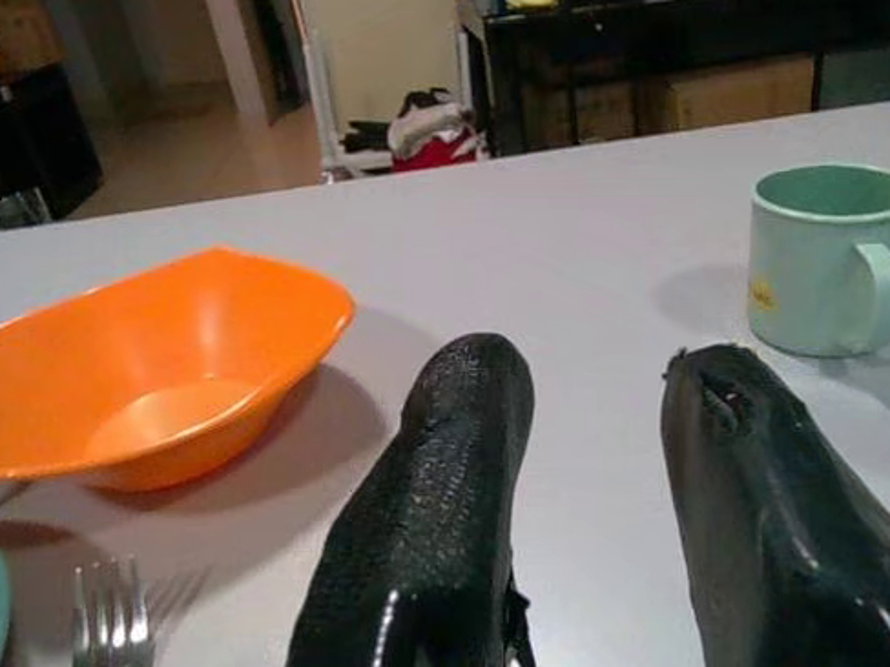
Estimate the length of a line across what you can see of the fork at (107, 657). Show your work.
Real size ≈ 2.8 cm
Endpoints: (74, 654), (154, 663)
Apparent size = sqrt((154 - 74)^2 + (663 - 654)^2) = 81 px
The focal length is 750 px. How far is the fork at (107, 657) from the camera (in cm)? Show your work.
Depth = focal length * real size / apparent size = 750 * 2.8 / 81 = 25.9 cm
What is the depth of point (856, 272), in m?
0.339
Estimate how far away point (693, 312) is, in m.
0.421
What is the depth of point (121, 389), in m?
0.372
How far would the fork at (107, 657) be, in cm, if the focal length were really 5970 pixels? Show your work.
Depth = focal length * real size / apparent size = 5970 * 2.8 / 81 = 206.4 cm
